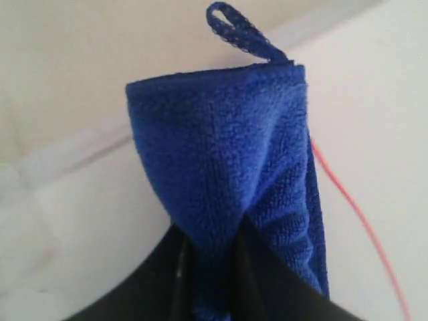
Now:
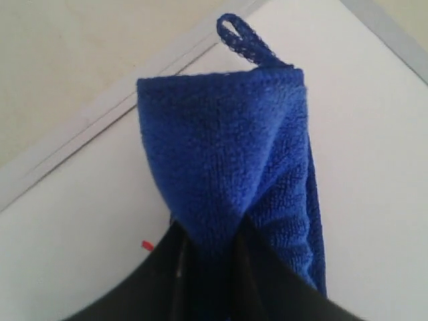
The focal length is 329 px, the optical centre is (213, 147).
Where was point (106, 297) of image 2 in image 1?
on the gripper
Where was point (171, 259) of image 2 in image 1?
on the gripper
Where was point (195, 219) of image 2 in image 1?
moved
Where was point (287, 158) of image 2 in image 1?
moved
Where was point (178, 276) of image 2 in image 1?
on the gripper
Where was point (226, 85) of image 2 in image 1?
moved
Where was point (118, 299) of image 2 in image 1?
on the gripper
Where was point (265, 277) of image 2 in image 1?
on the gripper
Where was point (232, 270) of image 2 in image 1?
on the gripper
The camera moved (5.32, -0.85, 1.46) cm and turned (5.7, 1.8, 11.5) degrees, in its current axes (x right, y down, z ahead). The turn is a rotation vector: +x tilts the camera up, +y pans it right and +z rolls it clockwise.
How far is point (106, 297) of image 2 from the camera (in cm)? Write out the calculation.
Match in image 1: it moves with the camera, so can't triangulate
Estimated depth ≈ 6.7 cm
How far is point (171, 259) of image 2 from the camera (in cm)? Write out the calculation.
Match in image 1: it moves with the camera, so can't triangulate
Estimated depth ≈ 8.4 cm
